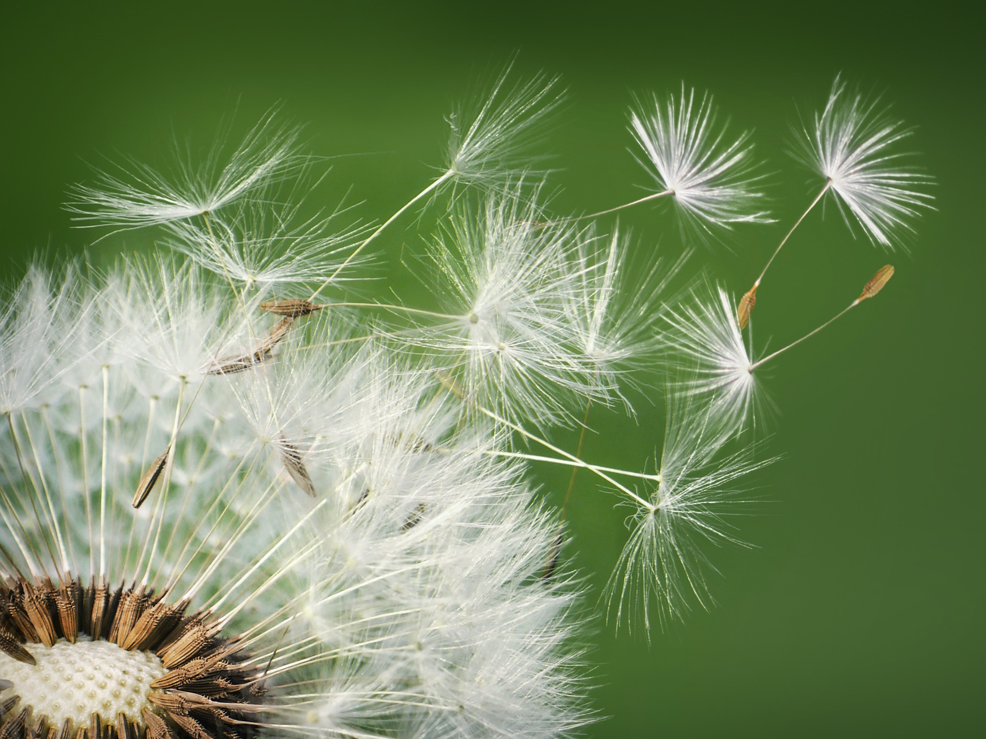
Looking through the camera, the brown dandelion seed at (255, 353) is about 1.5 inches away.
The distance between the lens and the seed stem at (566, 456) is 1.7 inches.
